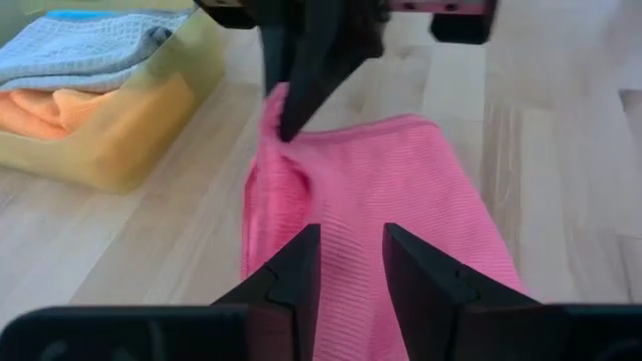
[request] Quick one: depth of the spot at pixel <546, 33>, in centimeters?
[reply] 30.6 centimeters
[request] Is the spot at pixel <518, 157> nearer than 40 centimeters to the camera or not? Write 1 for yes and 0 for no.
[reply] 1
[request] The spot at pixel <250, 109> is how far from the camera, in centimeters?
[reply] 29.2 centimeters
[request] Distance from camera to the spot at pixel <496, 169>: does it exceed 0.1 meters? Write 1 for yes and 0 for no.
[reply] 1
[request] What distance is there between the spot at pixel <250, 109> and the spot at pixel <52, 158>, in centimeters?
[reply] 15.2 centimeters
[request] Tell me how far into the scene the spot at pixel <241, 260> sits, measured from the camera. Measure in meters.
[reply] 0.206 meters
